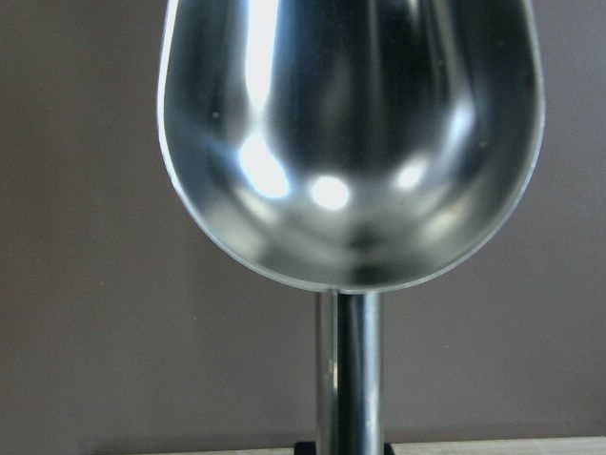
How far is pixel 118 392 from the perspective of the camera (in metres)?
0.268

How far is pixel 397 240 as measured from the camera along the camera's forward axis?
110 millimetres

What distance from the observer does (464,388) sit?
272 millimetres

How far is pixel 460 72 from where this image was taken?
0.118 meters

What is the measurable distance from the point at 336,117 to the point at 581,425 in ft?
0.916

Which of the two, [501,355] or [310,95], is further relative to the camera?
[501,355]

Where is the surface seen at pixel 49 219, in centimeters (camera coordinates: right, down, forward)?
(-14.0, -0.4, 24.4)

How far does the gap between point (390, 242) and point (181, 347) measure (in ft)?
0.627

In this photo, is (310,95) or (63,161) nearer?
(310,95)

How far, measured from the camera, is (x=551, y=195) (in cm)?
24.6

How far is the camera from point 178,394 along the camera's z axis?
0.269 metres

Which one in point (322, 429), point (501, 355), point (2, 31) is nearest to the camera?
point (322, 429)

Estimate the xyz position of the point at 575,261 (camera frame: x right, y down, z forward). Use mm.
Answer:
(158, 20, 255)

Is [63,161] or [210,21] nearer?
[210,21]

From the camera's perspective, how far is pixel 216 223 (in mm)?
110

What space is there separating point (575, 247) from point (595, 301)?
3.8 cm

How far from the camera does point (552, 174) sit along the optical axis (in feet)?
0.797

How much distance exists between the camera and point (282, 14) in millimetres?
118

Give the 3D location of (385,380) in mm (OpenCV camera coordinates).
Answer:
(50, 93, 270)

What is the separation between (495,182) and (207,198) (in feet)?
0.240

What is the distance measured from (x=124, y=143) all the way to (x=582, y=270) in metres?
0.269

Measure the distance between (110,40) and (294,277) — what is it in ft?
0.608

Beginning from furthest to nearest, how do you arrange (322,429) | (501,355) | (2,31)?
(501,355)
(2,31)
(322,429)
